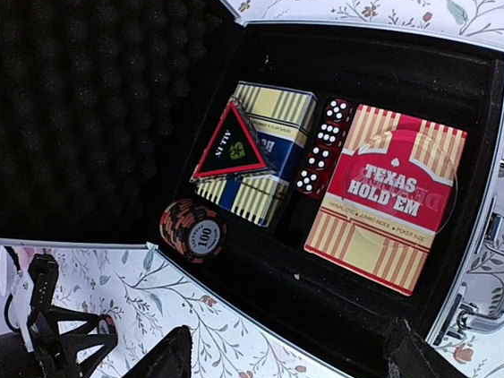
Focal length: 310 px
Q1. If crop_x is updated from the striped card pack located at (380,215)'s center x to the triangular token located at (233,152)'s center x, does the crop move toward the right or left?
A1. left

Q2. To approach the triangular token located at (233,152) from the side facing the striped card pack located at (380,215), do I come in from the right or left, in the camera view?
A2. right

